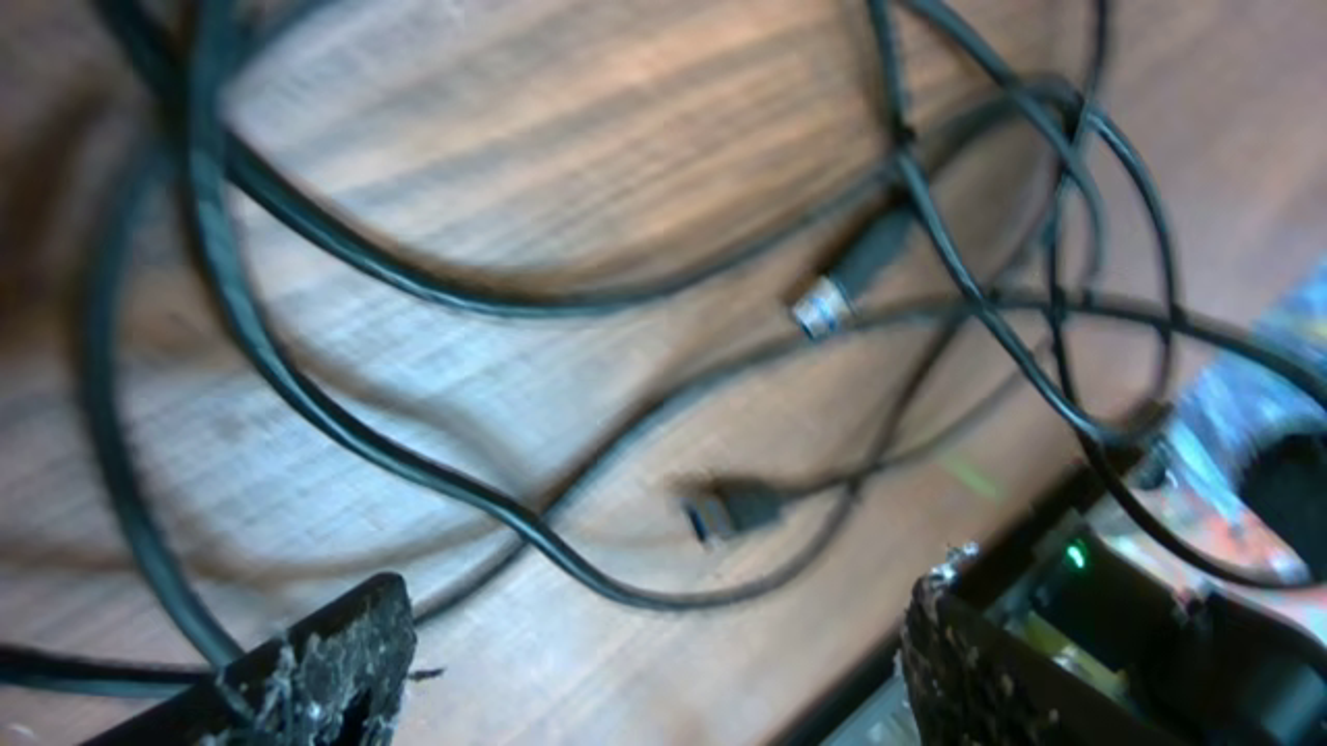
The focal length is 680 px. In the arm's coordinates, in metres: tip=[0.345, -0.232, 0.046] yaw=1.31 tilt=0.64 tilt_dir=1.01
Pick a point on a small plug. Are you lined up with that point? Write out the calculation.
Small plug: at (832, 291)
Where the gripper would land if lowered straight down: (498, 408)
Offset right in the picture ≈ 0.084 m
Offset up in the picture ≈ 0.003 m
Picture right, in the arm's axes = (cos(yaw), sin(yaw)) = (cos(1.31), sin(1.31)) = (0.258, 0.966)
Picture up, in the arm's axes = (-sin(yaw), cos(yaw)) = (-0.966, 0.258)
Move = offset right × picture right + offset up × picture up = 0.084 × (0.258, 0.966) + 0.003 × (-0.966, 0.258) = (0.019, 0.082) m
Target = tip + move = (0.345, -0.232) + (0.019, 0.082) = (0.364, -0.150) m
Length of the move = √(0.019² + 0.082²) = 0.084 m
Lined up (within 0.02 m)? 0.084 ≥ 0.02, so no
